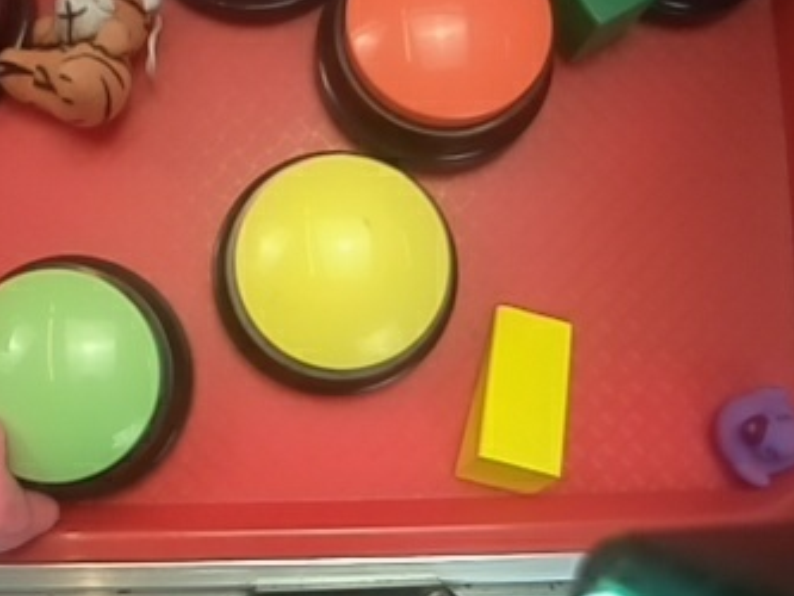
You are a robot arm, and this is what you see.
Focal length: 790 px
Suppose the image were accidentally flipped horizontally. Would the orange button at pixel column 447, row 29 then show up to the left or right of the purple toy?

right

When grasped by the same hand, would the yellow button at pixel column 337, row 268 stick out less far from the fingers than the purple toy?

no

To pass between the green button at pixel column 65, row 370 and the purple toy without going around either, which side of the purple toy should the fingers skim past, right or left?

left

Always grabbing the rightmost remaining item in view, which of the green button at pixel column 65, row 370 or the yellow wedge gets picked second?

the green button

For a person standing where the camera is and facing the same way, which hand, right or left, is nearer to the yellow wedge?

right

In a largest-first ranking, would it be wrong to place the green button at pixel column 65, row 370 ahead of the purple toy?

no

